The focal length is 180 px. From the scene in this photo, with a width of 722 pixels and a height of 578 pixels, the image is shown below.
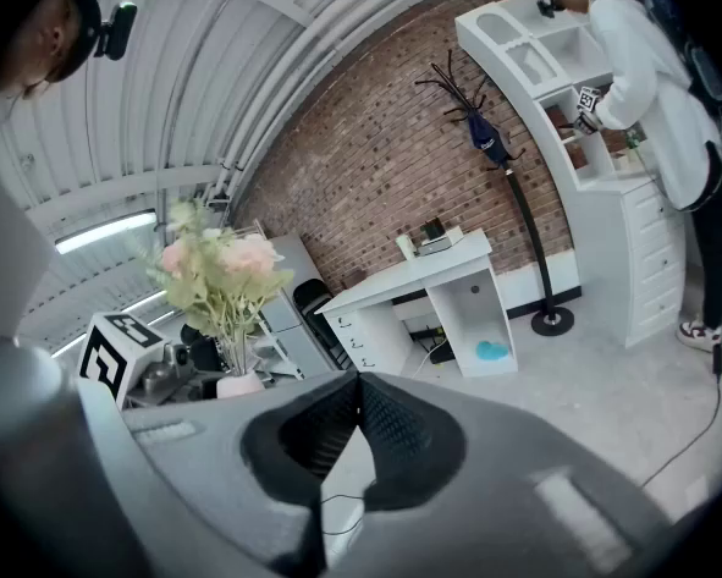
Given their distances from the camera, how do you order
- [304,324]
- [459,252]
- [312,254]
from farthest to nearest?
[312,254]
[304,324]
[459,252]

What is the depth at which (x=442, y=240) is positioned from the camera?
104.7 cm

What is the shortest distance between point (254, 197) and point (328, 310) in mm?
1940

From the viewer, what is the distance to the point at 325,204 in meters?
1.644

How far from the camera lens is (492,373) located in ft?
3.069

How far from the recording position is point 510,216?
1012 mm

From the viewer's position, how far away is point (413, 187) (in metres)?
1.239

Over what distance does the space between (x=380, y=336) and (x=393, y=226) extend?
873mm

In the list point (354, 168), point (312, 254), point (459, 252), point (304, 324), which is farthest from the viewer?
point (312, 254)

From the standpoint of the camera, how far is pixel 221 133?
1.383 m

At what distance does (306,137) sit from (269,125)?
0.425 m

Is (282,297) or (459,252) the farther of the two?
(282,297)

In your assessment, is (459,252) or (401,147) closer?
(459,252)

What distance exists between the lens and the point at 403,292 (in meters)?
0.983

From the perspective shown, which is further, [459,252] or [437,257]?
[437,257]

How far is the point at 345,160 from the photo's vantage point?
54.12 inches

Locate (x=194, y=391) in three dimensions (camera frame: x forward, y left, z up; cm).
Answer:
(12.7, 15.7, -10.0)

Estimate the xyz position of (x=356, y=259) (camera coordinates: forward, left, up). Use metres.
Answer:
(1.738, 0.046, 0.279)

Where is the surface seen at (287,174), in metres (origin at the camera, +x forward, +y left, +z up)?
(1.697, 0.781, 1.232)

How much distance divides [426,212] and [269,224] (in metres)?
1.892

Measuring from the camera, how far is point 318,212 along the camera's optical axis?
1718 millimetres

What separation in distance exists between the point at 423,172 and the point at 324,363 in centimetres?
176.9

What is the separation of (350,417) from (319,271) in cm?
200.5
